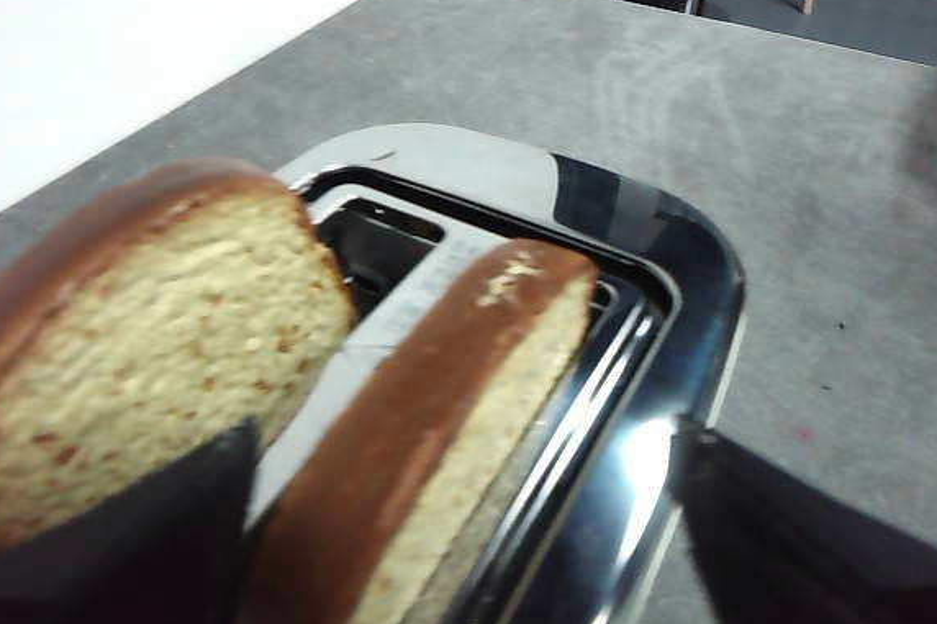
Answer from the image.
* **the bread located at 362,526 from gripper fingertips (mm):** 28
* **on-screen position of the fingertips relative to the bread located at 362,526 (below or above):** above
